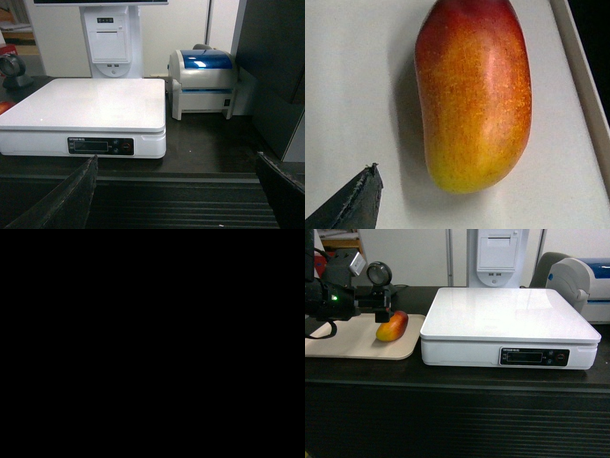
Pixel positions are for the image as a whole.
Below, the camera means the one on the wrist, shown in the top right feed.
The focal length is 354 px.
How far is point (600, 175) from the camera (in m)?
0.198
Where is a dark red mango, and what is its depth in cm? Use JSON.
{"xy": [473, 88], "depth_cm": 16.1}
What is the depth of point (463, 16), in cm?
17.5
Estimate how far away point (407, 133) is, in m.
0.204
